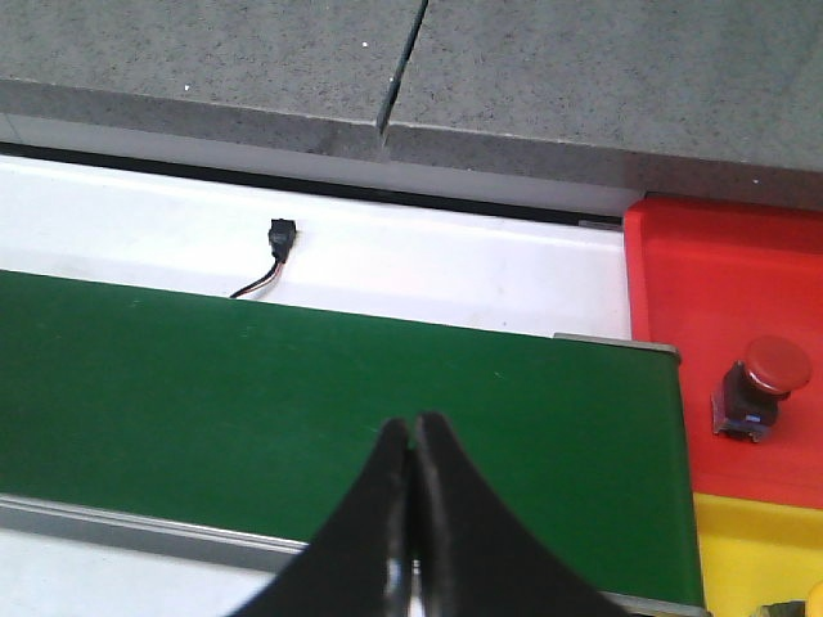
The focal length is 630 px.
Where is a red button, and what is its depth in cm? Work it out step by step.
Location: (778, 366)
Opposite edges: (777, 337), (777, 393)
Apparent size = 393 - 337 = 56 px
Physical size ≈ 3.6 cm
Depth = focal length · physical size / apparent size = 630 · 3.6 / 56 = 40.5 cm
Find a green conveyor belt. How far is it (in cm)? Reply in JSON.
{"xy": [219, 411], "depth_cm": 38.1}
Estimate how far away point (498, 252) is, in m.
0.54
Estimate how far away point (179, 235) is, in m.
0.57
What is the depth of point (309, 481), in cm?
35.5
